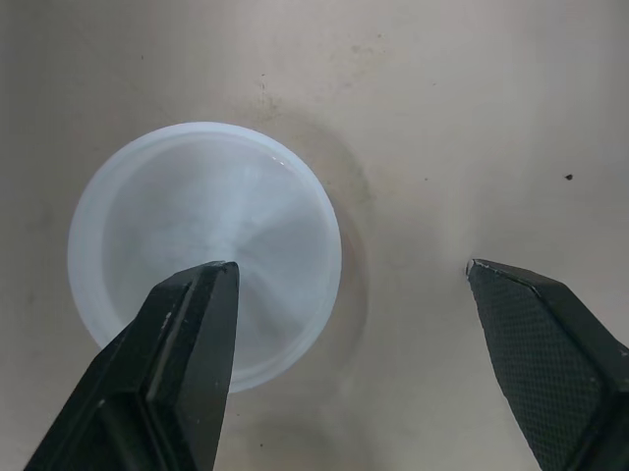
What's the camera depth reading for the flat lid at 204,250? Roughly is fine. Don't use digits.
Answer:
Ten centimetres.
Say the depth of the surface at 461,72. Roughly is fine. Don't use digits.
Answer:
Ten centimetres.
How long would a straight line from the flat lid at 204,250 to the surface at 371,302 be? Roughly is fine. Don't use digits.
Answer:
Five centimetres.
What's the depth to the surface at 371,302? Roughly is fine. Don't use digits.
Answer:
Ten centimetres.
